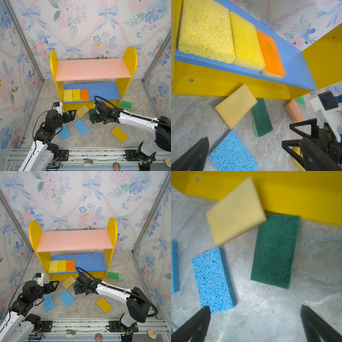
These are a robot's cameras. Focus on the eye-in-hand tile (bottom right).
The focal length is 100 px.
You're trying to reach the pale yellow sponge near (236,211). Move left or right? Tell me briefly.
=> That's left.
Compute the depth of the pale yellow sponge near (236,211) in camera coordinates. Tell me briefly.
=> It's about 17.3 cm away.
